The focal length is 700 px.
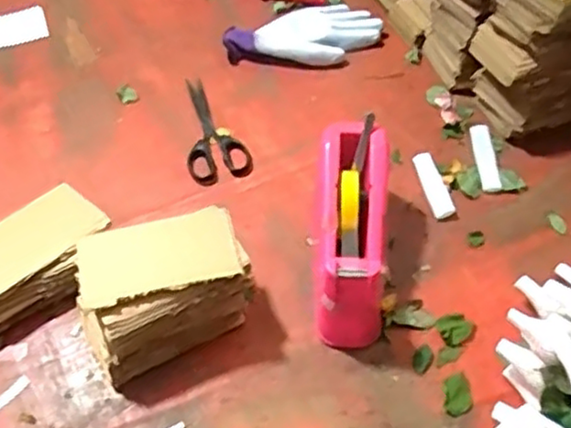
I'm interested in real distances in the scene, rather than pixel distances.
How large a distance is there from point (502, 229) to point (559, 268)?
0.075m

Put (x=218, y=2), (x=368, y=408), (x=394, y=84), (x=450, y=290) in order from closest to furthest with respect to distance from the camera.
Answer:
(x=368, y=408) < (x=450, y=290) < (x=394, y=84) < (x=218, y=2)

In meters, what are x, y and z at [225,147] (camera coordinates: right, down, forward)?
(-0.070, -0.078, 0.818)

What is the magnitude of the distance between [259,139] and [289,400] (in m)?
0.323

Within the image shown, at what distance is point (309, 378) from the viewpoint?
0.654 meters

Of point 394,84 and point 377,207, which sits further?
point 394,84

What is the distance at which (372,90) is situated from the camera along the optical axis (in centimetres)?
87.3

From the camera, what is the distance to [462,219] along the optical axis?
75.8 cm

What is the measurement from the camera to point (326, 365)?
65.8 cm

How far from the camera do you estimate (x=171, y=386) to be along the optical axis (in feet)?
2.129

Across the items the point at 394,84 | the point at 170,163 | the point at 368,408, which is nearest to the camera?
the point at 368,408

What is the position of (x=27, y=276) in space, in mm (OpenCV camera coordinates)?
(-247, 60, 668)

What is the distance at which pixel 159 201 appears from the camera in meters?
0.773

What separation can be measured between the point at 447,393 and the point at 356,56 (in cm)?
45.8

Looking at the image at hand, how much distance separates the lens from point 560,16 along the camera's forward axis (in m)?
0.692

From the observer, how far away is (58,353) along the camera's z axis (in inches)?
26.52

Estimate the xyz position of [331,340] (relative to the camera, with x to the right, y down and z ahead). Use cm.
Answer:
(4.3, 11.8, 64.7)

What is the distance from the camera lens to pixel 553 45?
2.434ft

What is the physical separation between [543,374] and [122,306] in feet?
1.191

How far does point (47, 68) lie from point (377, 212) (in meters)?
0.483

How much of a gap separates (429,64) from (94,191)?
44.7 cm

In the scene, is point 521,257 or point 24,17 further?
point 24,17
